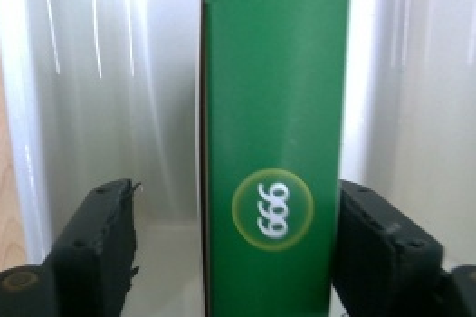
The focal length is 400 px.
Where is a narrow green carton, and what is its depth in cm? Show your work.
Pixel: (272, 57)
Edge pixels: (203, 184), (337, 188)
Apparent size = √((337 − 203)² + (188 − 184)²) = 134 px
True size ≈ 2.7 cm
Distance from the camera = focal length × true size / apparent size = 400 × 2.7 / 134 = 8.1 cm
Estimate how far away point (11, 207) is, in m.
0.223
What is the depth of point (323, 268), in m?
0.082
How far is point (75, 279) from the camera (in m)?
0.072
